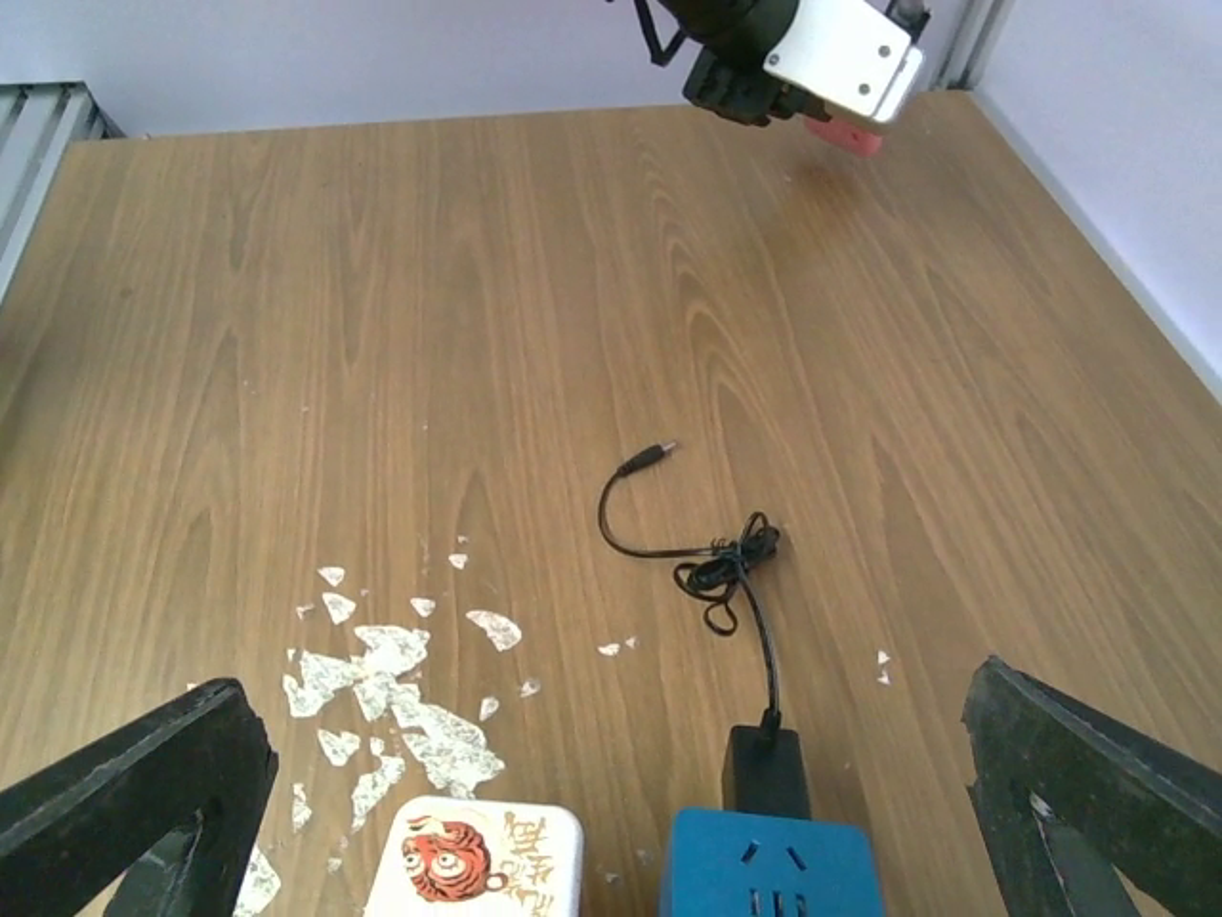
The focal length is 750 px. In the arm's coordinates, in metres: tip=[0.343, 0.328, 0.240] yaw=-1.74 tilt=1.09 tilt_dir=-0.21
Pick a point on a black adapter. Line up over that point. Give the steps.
Black adapter: pixel (760, 774)
Spot straight below the gripper: (585, 873)
Error right in the picture ≈ 0.062 m
Error up in the picture ≈ 0.036 m
Picture right, in the arm's axes = (cos(yaw), sin(yaw)) = (cos(-1.74), sin(-1.74)) = (-0.168, -0.986)
Picture up, in the arm's axes = (-sin(yaw), cos(yaw)) = (0.986, -0.168)
Move = error right × picture right + error up × picture up = 0.062 × (-0.168, -0.986) + 0.036 × (0.986, -0.168) = (0.025, -0.067) m
Goal = tip + move = (0.343, 0.328) + (0.025, -0.067) = (0.368, 0.261) m
Length of the move = √(0.025² + (-0.067)²) = 0.072 m
Lined up before the move (within 0.02 m)? 0.072 ≥ 0.02, so no
